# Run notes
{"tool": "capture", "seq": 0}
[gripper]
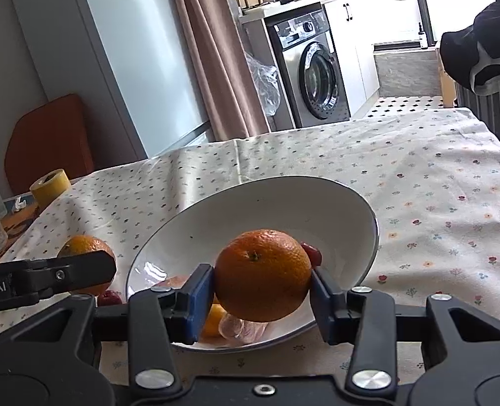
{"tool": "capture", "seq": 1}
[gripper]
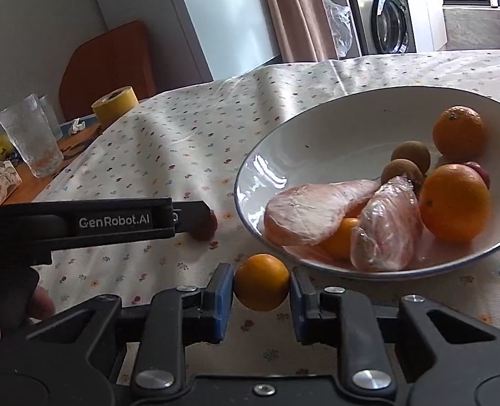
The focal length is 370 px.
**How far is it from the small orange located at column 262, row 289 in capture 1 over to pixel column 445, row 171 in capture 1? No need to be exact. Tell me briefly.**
Approximately 119 mm.

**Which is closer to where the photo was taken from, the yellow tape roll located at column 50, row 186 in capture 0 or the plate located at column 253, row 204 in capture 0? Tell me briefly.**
The plate is in front.

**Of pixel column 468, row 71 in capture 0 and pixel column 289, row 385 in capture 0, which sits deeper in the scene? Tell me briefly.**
pixel column 468, row 71 in capture 0

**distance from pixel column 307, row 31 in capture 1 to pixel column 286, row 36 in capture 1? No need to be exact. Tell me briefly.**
About 77 mm.

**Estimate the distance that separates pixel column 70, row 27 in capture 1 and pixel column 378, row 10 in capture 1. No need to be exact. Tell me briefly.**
It's about 1429 mm.

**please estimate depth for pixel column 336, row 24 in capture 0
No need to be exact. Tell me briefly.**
It's 2058 mm away.

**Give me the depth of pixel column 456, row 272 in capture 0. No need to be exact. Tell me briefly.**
It's roughly 237 mm from the lens.

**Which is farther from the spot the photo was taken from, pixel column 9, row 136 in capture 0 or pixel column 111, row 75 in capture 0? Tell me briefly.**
Pixel column 9, row 136 in capture 0 is further.

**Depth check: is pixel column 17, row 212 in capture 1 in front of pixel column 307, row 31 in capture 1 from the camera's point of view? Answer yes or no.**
Yes.

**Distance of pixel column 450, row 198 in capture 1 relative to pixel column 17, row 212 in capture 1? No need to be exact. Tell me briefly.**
Approximately 199 mm.

